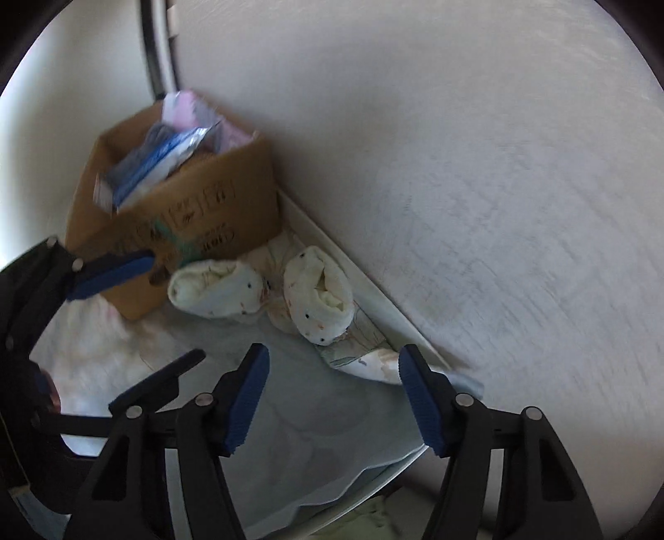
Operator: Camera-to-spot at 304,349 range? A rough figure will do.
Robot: Somewhere near 19 centimetres.
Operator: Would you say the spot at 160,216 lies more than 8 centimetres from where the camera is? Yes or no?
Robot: yes
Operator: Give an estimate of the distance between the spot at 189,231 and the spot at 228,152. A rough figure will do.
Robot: Around 7 centimetres, point to point.
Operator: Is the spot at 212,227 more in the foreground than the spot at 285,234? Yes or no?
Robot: yes
